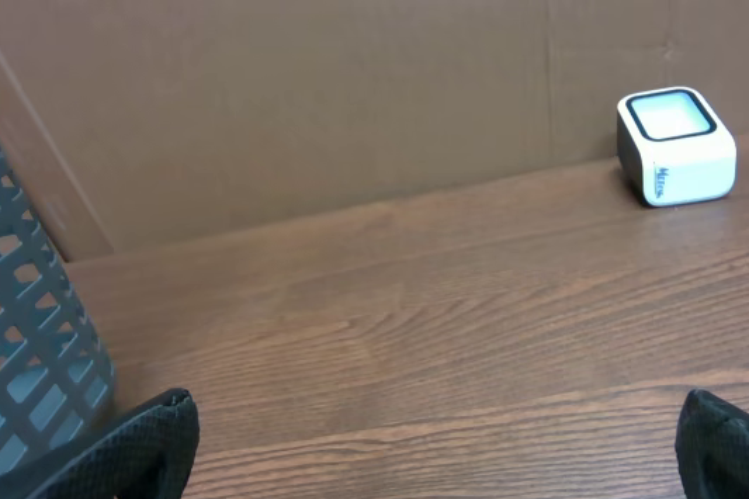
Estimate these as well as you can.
Query: Do you need to move left to be aligned with the basket near 45,367? Return JSON.
Result: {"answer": true}
Query: what is distance of the basket near 45,367 to the camera
Report lengths in centimetres. Return JSON.
Result: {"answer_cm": 27.0}
